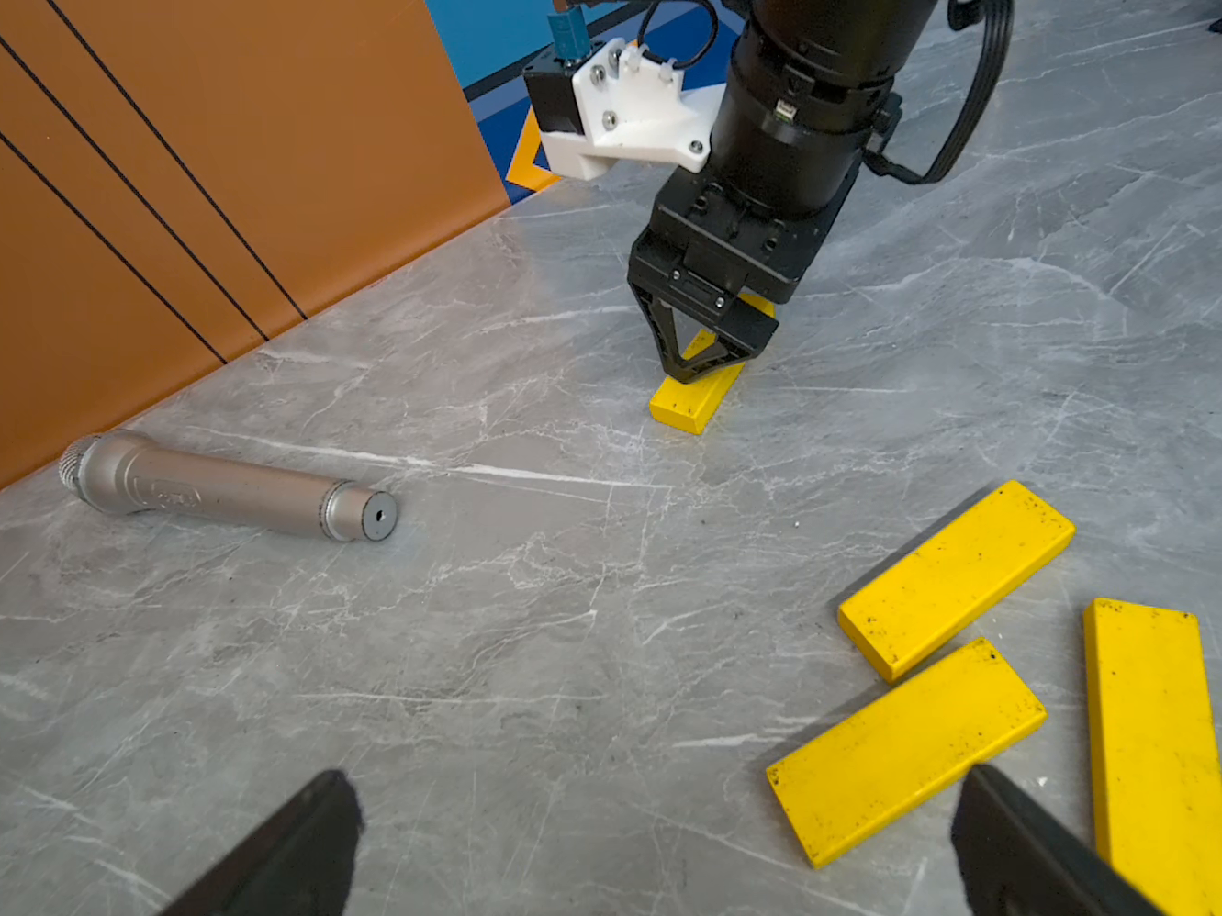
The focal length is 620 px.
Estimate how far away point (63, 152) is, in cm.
40.1
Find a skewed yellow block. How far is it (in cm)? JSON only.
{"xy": [681, 405], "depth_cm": 32.3}
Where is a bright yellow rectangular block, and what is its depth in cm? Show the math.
Position in the image: (890, 756)
Endpoints: (790, 821), (1016, 675)
Apparent span = √((1016 − 790)² + (821 − 675)²) = 269 px
Actual span ≈ 9.1 cm
Depth = focal length × actual span ÷ apparent span = 620 × 9.1 ÷ 269 = 21.0 cm
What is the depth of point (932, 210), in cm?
38.8
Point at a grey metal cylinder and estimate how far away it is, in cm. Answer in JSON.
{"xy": [124, 474], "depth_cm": 36.4}
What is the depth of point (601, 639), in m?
0.272
